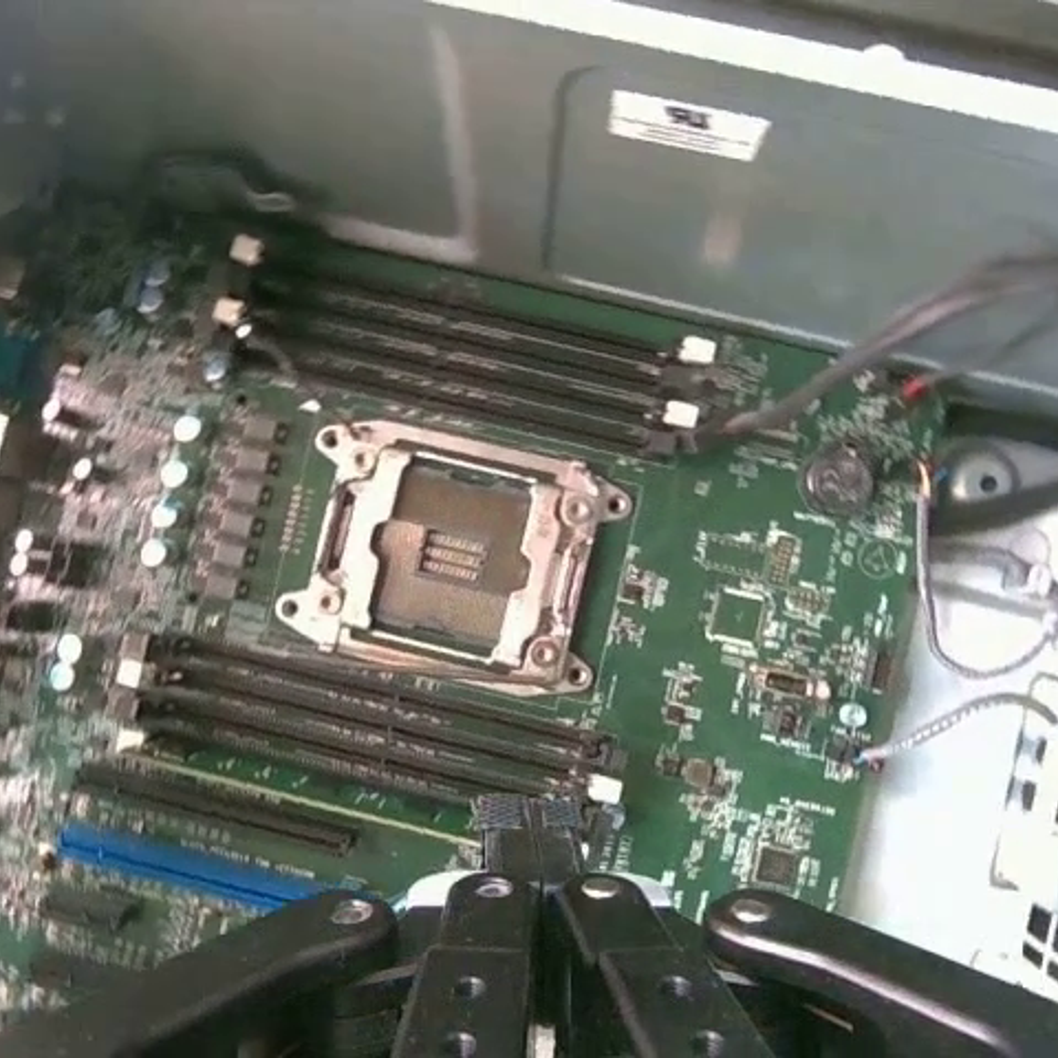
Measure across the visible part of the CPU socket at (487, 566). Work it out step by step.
Physical size ~ 8.4 cm
Edge pixels: (322, 531), (581, 586)
Size in pixels = sqrt((581 - 322)**2 + (586 - 531)**2) = 265 px
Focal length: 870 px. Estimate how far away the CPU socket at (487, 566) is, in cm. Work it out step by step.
Distance from the camera = focal length * physical size / size in pixels = 870 * 8.4 / 265 = 27.6 cm
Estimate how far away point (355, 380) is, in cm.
27.9
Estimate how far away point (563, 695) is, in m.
0.28
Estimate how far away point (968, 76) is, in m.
0.13
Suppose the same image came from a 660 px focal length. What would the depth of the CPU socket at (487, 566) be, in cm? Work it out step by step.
Distance from the camera = focal length * physical size / size in pixels = 660 * 8.4 / 265 = 20.9 cm
